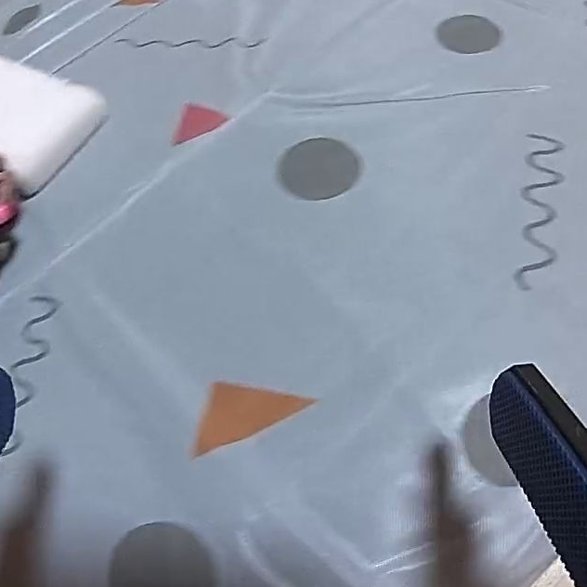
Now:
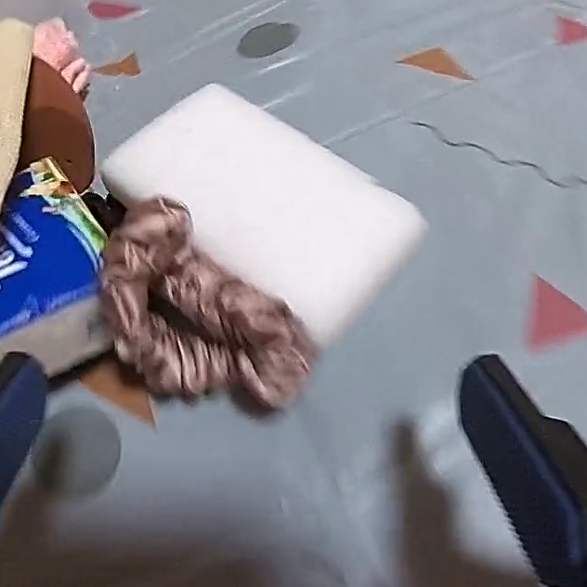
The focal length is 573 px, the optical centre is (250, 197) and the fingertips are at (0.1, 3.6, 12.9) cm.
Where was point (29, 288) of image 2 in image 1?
out of view
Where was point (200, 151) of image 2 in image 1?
out of view
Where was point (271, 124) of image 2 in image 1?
[13, 65]
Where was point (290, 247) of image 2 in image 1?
[12, 126]
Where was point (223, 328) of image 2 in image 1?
out of view
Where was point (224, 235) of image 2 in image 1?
out of view
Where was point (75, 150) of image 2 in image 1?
out of view
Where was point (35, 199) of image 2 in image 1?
out of view
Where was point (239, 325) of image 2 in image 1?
out of view
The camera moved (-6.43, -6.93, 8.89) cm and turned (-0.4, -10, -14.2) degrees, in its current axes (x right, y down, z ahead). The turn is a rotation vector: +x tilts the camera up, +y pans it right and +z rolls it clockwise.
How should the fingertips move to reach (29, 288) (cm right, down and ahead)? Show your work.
Same point in image 1: out of view, so can't triangulate
Depth ~ 15.0 cm
Right of the camera ~ -6.2 cm
Down from the camera ~ 2.5 cm
Offset = (right, down, depth) - fingertips = (-6.2, 2.5, 15.0) - (0.1, 3.6, 12.9) = (-6.3, -1.1, 2.1) cm
Would closing now pinch that exact spot? no
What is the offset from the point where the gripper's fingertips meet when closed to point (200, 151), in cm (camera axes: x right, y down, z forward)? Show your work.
Same point in image 1: out of view, so can't triangulate
Depth ~ 19.1 cm
Right of the camera = (x - centre x) * depth / focal length = (200 - 250) * 19.1 / 573 = -1.7 cm
Down from the camera = (y - centre y) * depth / focal length = (151 - 197) * 19.1 / 573 = -1.5 cm
Offset = (right, down, depth) - fingertips = (-1.7, -1.5, 19.1) - (0.1, 3.6, 12.9) = (-1.8, -5.1, 6.2) cm
Would closing now pinch that exact spot? no
